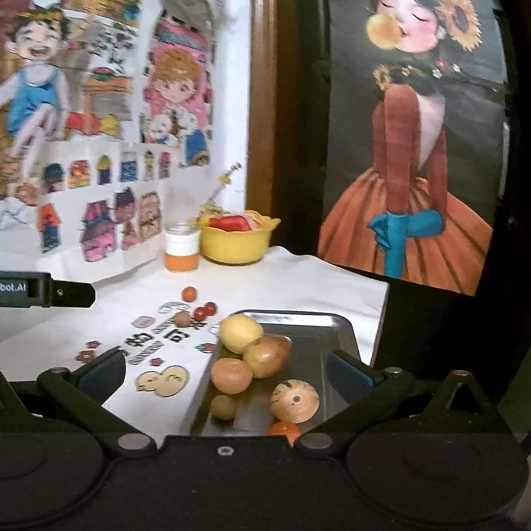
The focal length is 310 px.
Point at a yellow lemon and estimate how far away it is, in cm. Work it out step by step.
Position in the image: (241, 333)
Opposite edges: (223, 345), (253, 318)
Size in pixels = √((253 − 223)² + (345 − 318)²) = 40 px
True size ≈ 5.7 cm
Depth = focal length × true size ÷ size in pixels = 310 × 5.7 ÷ 40 = 44.2 cm
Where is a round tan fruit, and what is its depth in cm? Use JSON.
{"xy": [294, 401], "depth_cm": 30.2}
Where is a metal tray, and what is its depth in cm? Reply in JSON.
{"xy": [310, 323], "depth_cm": 50.6}
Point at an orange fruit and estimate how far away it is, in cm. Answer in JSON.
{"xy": [232, 376], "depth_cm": 35.3}
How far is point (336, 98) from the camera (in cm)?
83.0
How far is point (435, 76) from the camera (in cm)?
64.3
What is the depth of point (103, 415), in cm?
6.4
